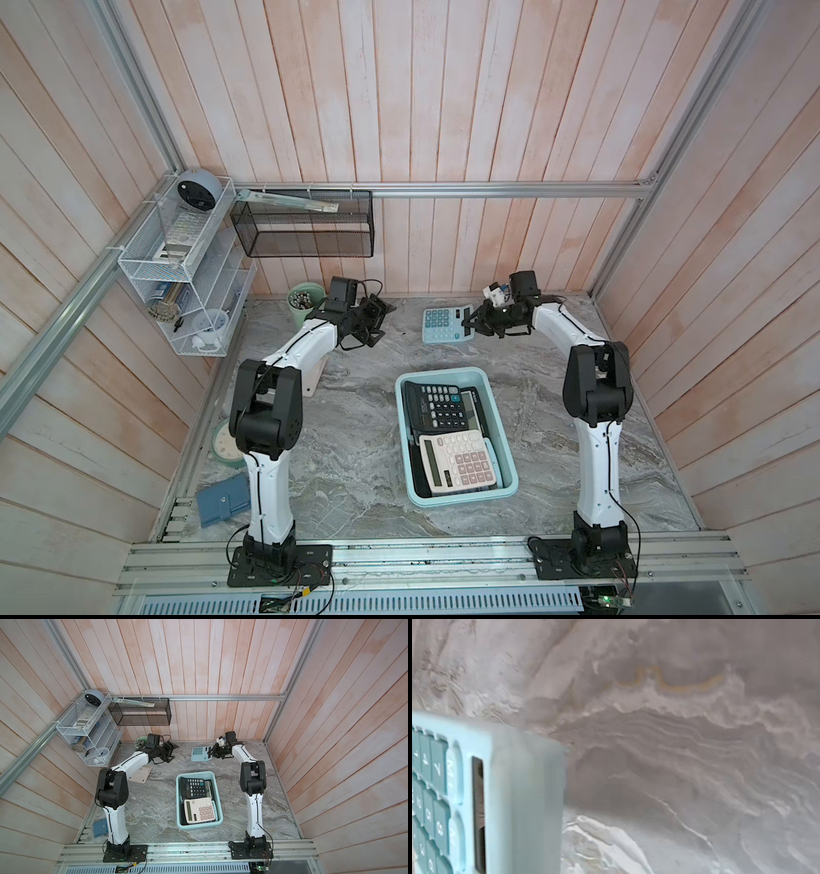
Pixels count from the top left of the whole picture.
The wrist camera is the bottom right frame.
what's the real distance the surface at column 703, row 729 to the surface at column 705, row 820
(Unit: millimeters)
35 millimeters.
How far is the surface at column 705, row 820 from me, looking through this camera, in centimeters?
15.5 centimeters.
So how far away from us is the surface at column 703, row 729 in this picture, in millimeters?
154 millimeters.
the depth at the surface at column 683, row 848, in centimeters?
16.1 centimeters.
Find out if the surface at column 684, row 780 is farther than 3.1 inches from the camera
Yes.
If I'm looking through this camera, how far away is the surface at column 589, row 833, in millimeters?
193 millimeters.
